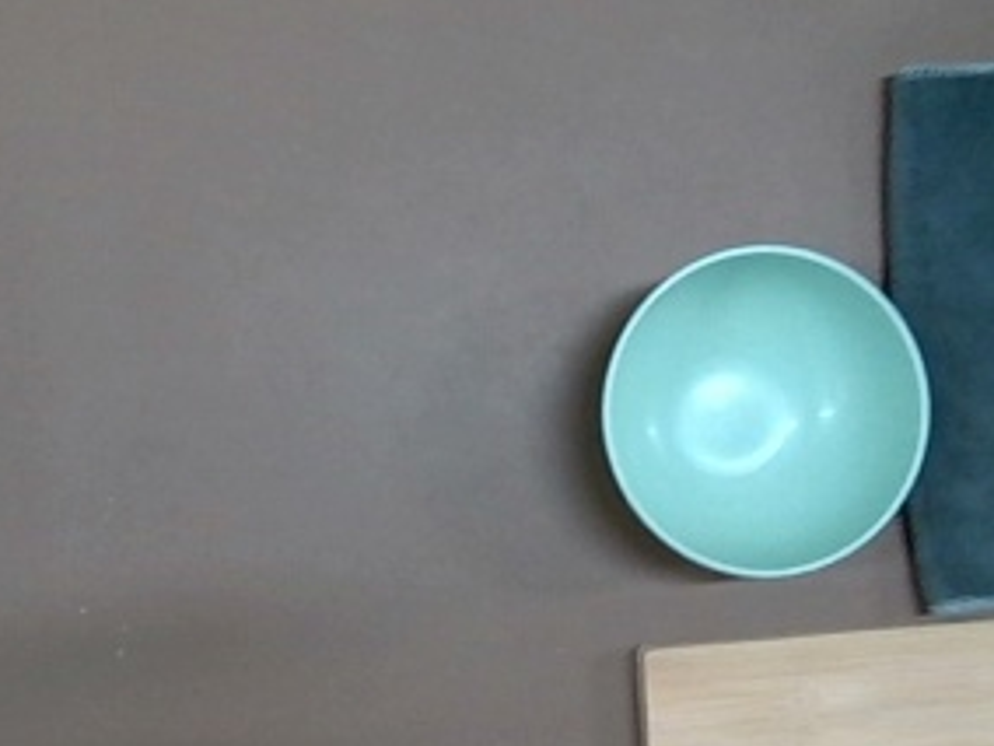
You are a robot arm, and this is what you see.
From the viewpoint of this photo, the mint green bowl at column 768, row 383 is 58.4 centimeters away.
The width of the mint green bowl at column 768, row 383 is 13.2 centimeters.
